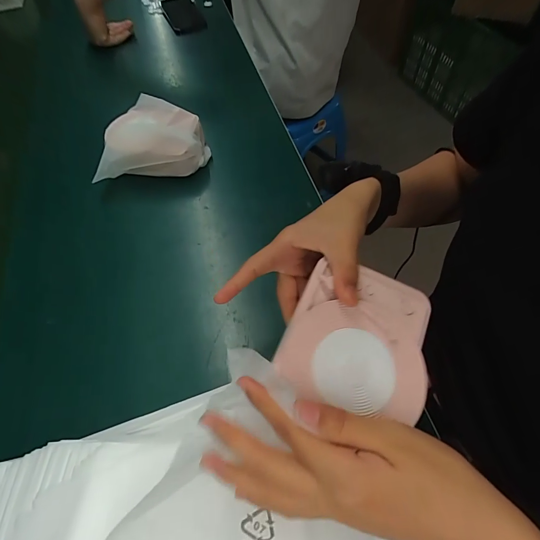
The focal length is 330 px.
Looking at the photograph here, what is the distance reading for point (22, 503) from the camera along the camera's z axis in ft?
0.876

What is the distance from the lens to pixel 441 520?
0.164 m

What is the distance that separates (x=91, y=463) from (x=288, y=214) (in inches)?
14.13

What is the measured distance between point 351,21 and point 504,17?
88.2 centimetres

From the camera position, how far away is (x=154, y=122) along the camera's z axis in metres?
0.475

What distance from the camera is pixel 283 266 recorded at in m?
0.284

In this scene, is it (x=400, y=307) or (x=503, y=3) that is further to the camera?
(x=503, y=3)

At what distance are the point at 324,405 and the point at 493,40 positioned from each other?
1.890m

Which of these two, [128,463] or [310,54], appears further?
[310,54]

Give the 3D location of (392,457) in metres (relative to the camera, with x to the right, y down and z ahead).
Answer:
(0.064, 0.099, 0.171)

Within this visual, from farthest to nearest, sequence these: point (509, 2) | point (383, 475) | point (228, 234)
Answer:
point (509, 2) → point (228, 234) → point (383, 475)

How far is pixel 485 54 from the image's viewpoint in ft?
4.770

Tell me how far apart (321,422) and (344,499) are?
1.43 inches

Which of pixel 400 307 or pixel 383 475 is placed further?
pixel 400 307

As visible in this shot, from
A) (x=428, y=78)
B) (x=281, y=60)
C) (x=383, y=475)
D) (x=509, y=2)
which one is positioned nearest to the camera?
(x=383, y=475)

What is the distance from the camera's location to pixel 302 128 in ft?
3.359

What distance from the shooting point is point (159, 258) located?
0.486m

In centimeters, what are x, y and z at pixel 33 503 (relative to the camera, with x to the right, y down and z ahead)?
(-19.3, 19.0, 26.5)

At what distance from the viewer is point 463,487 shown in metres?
0.168

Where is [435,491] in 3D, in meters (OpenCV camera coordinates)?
(0.083, 0.111, 0.163)

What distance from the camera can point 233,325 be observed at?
385mm

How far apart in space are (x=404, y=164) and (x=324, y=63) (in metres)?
1.595

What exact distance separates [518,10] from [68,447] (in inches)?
77.51
